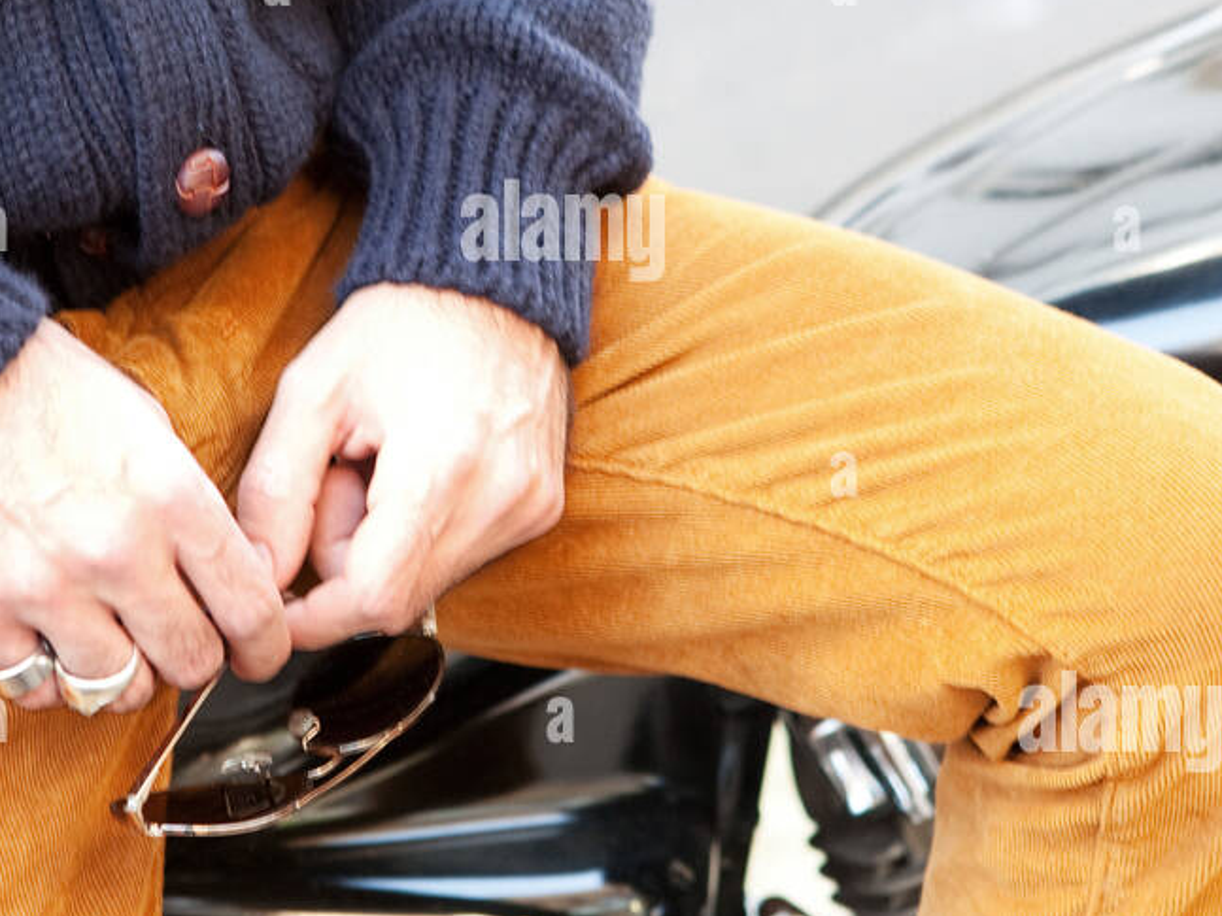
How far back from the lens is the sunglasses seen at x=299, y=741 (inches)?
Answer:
The depth is 51.9 in.
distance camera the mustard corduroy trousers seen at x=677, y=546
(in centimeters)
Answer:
Roughly 124.9 cm from the viewpoint.
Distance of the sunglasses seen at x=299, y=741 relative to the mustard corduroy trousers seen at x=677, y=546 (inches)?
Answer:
Best guess: 6.5 in.
